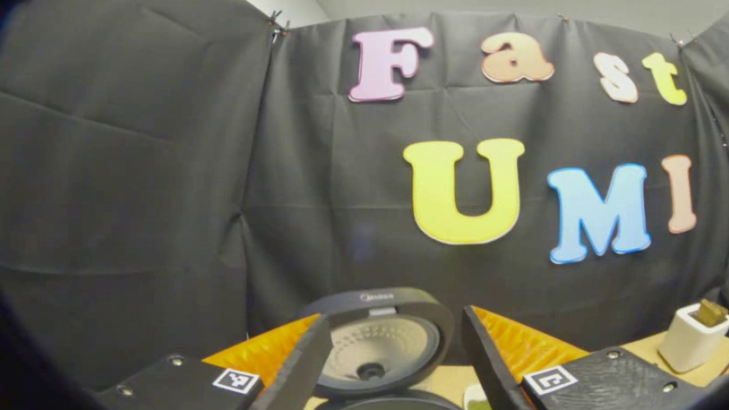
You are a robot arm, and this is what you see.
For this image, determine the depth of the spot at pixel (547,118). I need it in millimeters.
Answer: The depth is 712 mm.
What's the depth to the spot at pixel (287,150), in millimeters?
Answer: Looks like 898 mm.
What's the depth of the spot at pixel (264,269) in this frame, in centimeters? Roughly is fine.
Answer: 87 cm or so.
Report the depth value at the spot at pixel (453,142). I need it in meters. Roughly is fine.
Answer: The spot at pixel (453,142) sits about 0.78 m away.
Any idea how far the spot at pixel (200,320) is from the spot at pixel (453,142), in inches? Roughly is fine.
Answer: Somewhere around 38 in.
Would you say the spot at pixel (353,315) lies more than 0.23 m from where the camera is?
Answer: yes
